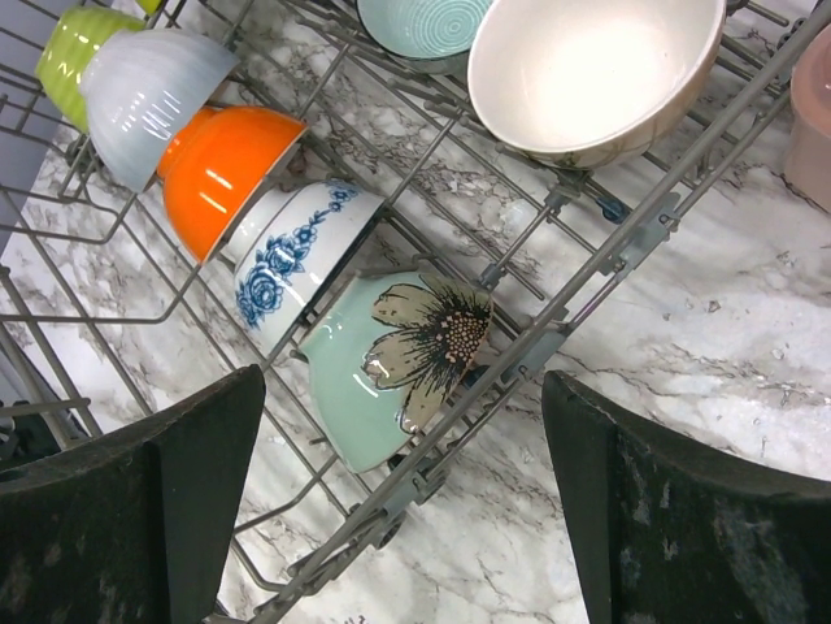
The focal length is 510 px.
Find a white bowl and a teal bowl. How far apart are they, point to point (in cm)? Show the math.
White bowl: at (578, 83), depth ≈ 28.3 cm
Teal bowl: at (396, 341), depth ≈ 23.0 cm
Gap across the image ≈ 17.3 cm
Depth gap = 28.3 - 23.0 = 5.3 cm
Distance = √(gap across the image² + depth gap²) = √(17.3² + 5.3²) = 18.1 cm
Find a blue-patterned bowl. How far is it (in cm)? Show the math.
Position in the image: (292, 239)
Edge pixels: (239, 311), (337, 180)
Size in the image = √((337 - 239)² + (311 - 180)²) = 164 px
Real size ≈ 9.1 cm
Depth = focal length × real size / size in the image = 510 × 9.1 / 164 = 28.3 cm
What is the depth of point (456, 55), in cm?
27.7
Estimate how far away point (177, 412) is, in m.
0.107
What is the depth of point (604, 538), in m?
0.099
